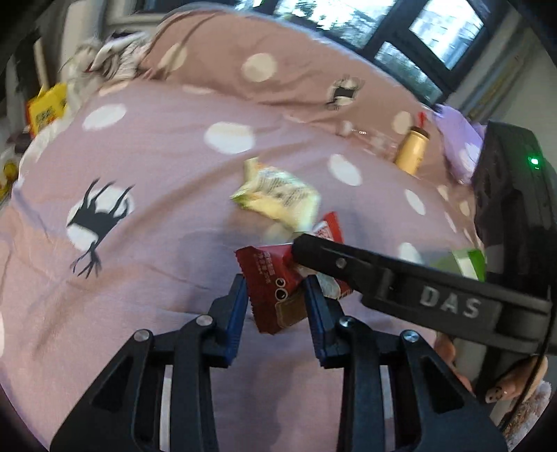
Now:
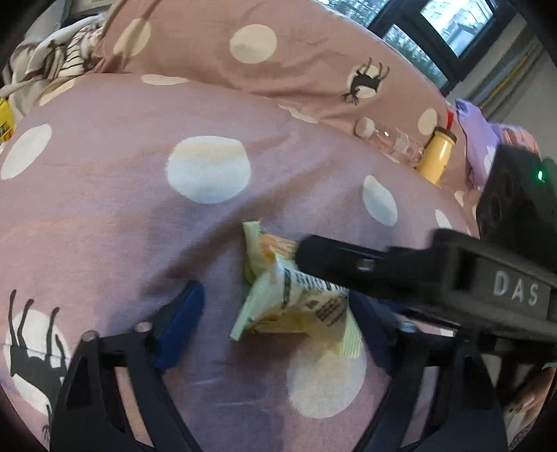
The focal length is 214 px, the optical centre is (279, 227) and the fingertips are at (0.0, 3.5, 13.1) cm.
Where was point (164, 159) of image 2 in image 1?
[202, 131]
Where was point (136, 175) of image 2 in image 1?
[186, 136]
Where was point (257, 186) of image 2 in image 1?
[258, 148]
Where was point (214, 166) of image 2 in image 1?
[233, 136]
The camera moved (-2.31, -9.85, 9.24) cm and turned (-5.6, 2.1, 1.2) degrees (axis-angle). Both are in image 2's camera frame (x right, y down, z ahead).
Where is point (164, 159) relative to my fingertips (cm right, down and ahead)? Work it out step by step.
In image 1: (202, 131)
Lens distortion: too large to triangulate
Depth by eye ≈ 14.5 cm
Right of the camera ≈ -9.1 cm
Down from the camera ≈ -5.4 cm
Offset = (right, down, depth) - fingertips = (-9.1, -5.4, 14.5) - (0.0, 3.5, 13.1) = (-9.1, -8.9, 1.4) cm
Between the fingers? no
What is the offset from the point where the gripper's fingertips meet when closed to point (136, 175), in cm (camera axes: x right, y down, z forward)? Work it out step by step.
In image 1: (186, 136)
Lens distortion: too large to triangulate
Depth by eye ≈ 12.8 cm
Right of the camera ≈ -10.4 cm
Down from the camera ≈ -3.8 cm
Offset = (right, down, depth) - fingertips = (-10.4, -3.8, 12.8) - (0.0, 3.5, 13.1) = (-10.4, -7.3, -0.3) cm
Between the fingers? no
